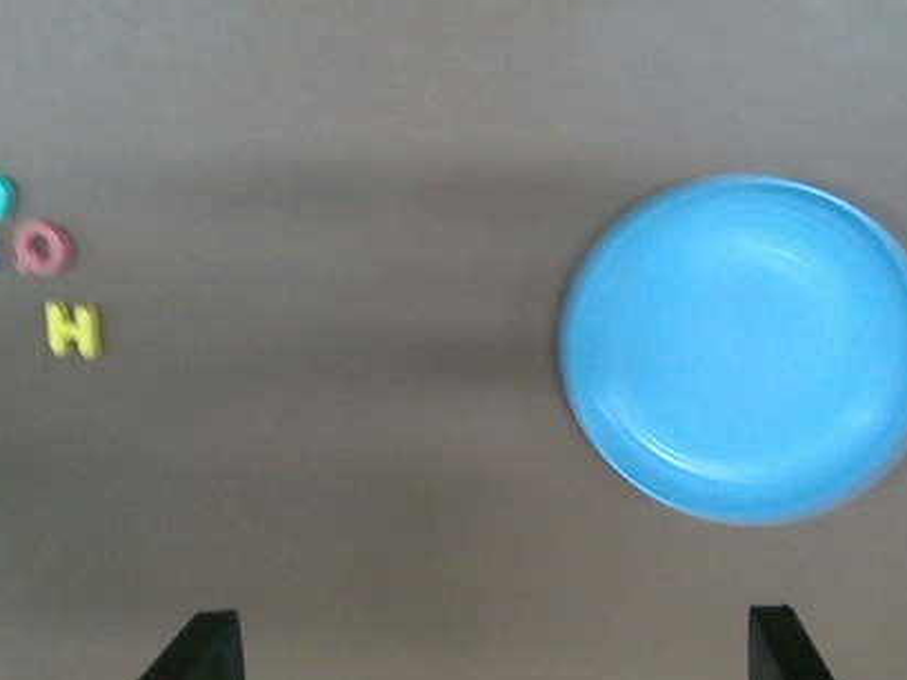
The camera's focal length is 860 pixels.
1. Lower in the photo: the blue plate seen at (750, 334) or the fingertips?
The fingertips.
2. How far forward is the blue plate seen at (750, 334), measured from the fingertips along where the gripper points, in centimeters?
32.4 cm.
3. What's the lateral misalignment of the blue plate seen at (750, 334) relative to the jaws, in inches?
4.9 in right.
